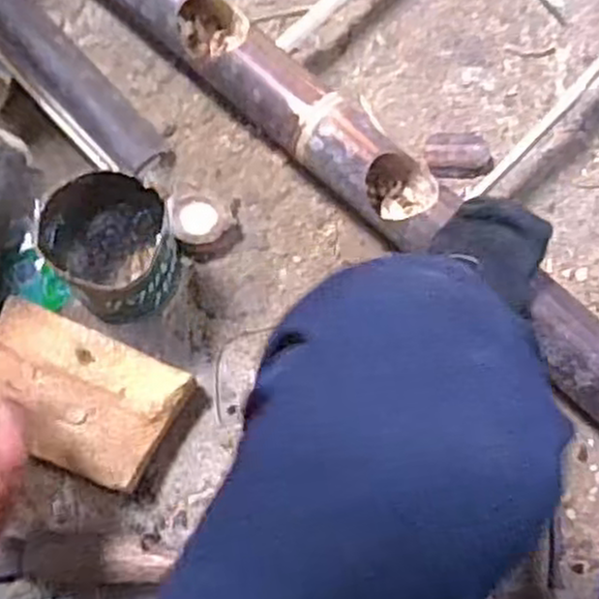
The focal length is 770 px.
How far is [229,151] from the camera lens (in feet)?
2.512

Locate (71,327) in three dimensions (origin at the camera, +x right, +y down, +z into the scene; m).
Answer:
(-0.193, 0.025, 0.678)

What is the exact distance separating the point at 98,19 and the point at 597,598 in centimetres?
72.9

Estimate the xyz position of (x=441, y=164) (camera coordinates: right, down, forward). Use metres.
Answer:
(0.140, -0.130, 0.742)

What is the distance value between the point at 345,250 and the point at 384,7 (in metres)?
0.264

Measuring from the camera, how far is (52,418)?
2.178 ft

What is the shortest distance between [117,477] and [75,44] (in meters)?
0.418

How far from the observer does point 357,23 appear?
80.0cm

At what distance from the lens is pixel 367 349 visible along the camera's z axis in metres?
0.249

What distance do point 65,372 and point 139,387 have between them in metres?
0.062

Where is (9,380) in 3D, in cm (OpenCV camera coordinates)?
(-24.0, 6.9, 66.5)

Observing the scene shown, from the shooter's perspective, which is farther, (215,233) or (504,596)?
(215,233)

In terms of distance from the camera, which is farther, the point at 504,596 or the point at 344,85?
the point at 344,85

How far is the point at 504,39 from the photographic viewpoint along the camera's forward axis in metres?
0.790

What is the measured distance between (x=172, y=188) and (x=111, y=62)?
0.472 feet

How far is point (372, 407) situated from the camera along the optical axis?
0.818 feet

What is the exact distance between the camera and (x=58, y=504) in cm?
68.7

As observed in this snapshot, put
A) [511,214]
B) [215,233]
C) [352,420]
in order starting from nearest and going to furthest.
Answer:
[352,420]
[511,214]
[215,233]

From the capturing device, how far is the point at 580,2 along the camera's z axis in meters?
0.798

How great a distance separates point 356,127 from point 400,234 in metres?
0.103

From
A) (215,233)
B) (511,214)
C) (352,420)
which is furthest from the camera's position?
(215,233)

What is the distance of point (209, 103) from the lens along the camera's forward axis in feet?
2.541
